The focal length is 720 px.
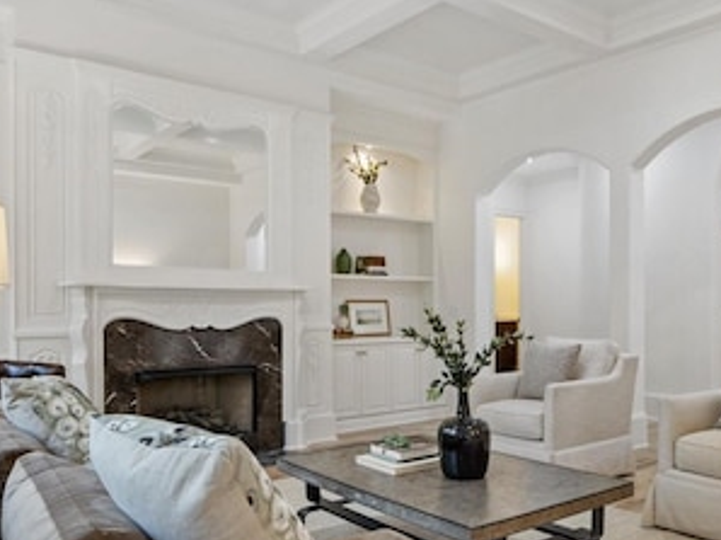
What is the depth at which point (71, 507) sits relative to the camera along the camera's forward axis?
153 cm

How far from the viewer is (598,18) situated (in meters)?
4.95

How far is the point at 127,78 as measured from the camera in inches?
203

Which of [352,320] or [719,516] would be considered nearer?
[719,516]

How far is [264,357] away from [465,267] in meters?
2.11

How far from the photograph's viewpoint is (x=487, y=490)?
8.69 feet

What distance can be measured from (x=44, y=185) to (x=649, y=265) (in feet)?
16.6

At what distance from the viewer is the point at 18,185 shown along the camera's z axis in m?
4.80

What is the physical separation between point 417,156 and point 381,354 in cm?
195

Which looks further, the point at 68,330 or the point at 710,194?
the point at 710,194

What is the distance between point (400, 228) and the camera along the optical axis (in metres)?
7.21

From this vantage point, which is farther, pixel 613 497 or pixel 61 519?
pixel 613 497

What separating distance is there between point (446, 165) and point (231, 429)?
10.4ft

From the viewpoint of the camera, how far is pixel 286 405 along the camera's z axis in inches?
222

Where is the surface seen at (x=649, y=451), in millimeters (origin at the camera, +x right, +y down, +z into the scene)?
(2142, 1347, 4964)

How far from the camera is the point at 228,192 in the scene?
5.70m

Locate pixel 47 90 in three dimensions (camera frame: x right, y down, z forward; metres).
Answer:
(-1.89, -1.10, 4.93)

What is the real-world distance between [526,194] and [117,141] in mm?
5074

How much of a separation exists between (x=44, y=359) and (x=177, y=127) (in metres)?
1.82

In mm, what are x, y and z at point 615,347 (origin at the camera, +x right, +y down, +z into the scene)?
(1669, 507, 4439)

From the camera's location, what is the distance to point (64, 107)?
196 inches

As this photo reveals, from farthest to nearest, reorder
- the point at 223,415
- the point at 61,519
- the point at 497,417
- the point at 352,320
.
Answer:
the point at 352,320 > the point at 223,415 > the point at 497,417 > the point at 61,519

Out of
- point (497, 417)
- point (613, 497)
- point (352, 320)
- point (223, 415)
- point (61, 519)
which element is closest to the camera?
point (61, 519)
